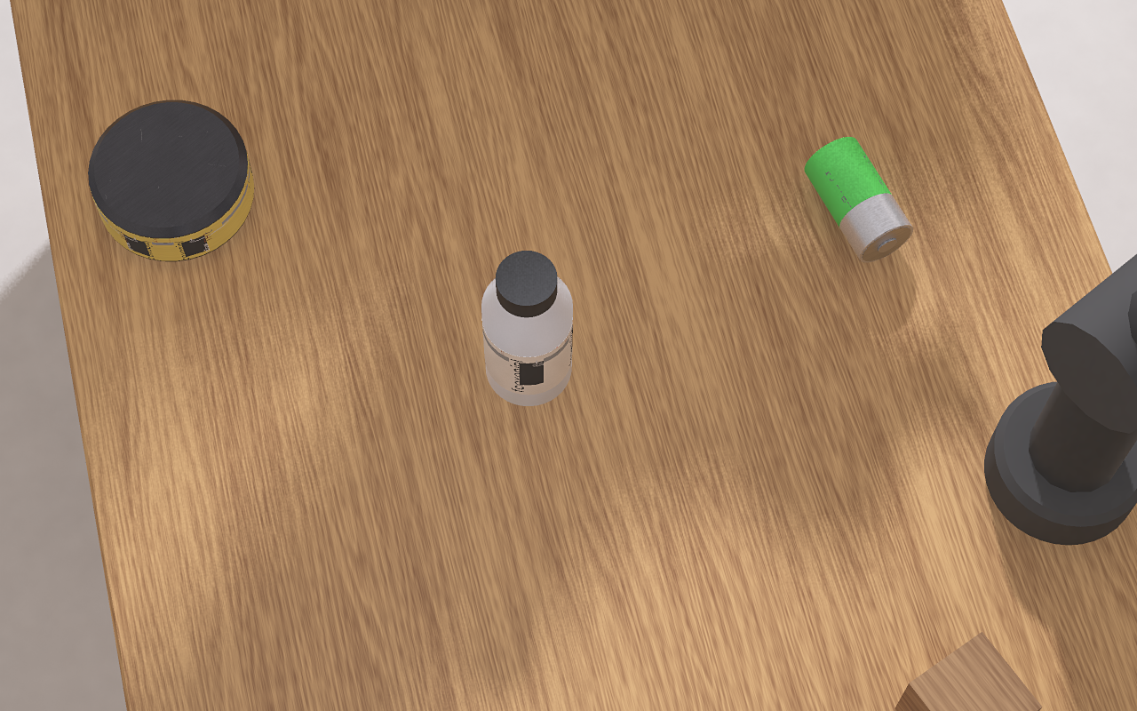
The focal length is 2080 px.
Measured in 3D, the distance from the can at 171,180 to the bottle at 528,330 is 22.4 centimetres.
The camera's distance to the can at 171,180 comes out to 110.4 centimetres.
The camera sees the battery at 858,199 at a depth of 110.5 centimetres.
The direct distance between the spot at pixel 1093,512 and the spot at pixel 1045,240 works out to 17.4 centimetres.
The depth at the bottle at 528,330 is 101.6 centimetres.
